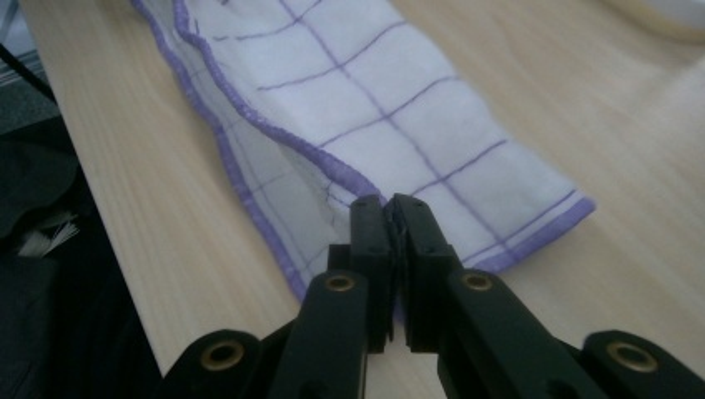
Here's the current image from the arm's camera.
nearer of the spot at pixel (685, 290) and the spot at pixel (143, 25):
The spot at pixel (685, 290)
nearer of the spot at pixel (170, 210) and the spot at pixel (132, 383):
The spot at pixel (170, 210)
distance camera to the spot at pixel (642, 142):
19 cm
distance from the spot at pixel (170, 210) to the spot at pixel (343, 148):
9 cm
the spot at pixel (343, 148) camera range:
18 cm
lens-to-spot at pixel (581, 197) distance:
17 cm
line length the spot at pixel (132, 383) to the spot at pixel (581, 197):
28 cm
